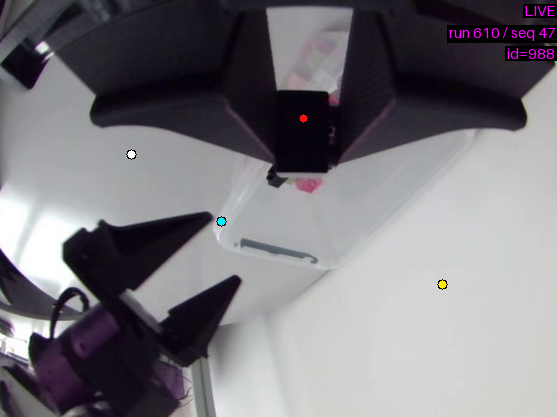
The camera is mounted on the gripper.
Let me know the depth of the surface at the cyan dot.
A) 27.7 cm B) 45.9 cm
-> A
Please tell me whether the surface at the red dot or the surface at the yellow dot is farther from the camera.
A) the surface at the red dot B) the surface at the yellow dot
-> B
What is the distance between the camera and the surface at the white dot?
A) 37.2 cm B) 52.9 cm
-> A
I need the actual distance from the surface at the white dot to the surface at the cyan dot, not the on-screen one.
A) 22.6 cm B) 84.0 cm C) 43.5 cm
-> A
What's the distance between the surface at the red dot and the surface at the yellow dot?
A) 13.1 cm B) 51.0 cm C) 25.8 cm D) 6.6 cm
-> B
